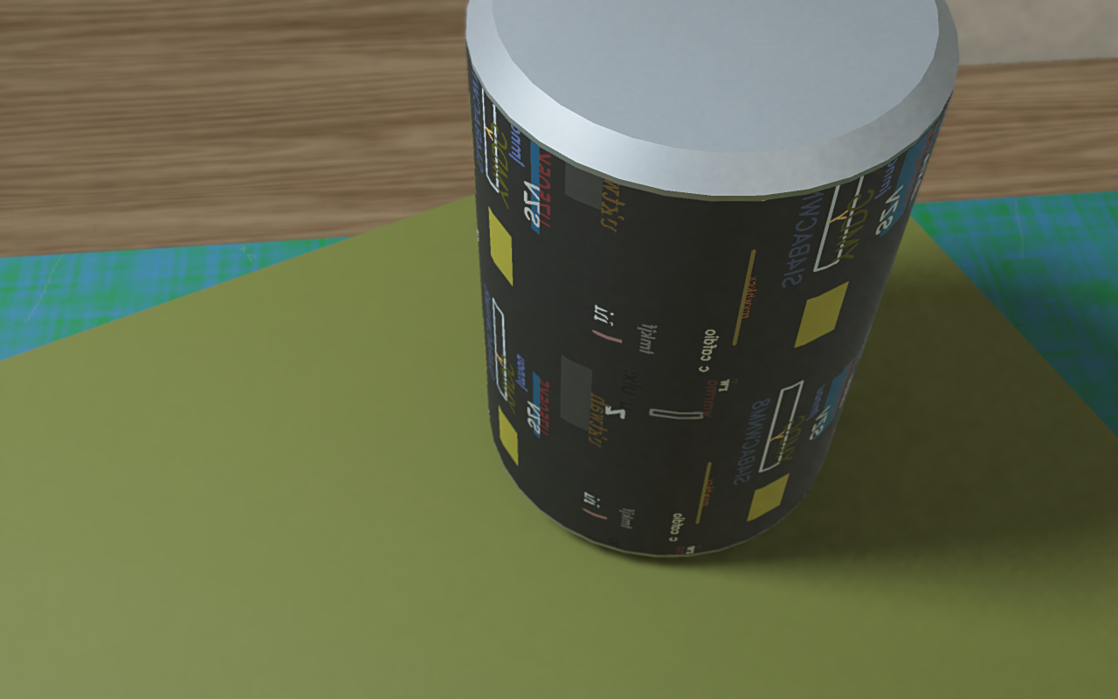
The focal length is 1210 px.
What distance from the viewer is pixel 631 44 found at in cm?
17.3

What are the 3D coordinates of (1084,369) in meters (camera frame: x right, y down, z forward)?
(0.121, 0.005, 0.278)

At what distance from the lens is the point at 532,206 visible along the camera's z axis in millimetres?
178

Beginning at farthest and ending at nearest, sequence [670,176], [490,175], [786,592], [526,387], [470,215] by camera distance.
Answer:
[470,215], [786,592], [526,387], [490,175], [670,176]

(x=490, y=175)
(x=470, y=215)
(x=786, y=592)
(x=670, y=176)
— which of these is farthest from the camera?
(x=470, y=215)

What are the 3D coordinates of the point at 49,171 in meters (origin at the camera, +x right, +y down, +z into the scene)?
(-0.569, -0.199, 1.353)

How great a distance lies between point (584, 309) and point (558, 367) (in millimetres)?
19

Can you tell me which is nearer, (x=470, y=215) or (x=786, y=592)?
(x=786, y=592)

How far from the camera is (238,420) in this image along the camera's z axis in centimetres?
26.5

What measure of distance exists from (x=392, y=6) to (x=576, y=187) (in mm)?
1447

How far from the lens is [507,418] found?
9.28 inches

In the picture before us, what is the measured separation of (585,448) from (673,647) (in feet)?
0.153

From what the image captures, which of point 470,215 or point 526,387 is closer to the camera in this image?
point 526,387

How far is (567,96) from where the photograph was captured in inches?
6.54

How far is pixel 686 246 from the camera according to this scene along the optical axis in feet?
0.555

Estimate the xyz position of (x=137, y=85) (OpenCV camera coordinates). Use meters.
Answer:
(-0.502, -0.315, 1.442)

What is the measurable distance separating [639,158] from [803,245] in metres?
0.028

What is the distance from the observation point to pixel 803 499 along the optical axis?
0.836ft

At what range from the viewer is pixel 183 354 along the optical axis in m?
0.276

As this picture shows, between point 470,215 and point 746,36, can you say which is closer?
point 746,36

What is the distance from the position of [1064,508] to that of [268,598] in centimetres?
16.5

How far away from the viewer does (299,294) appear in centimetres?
28.7

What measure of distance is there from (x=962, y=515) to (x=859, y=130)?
0.389 feet
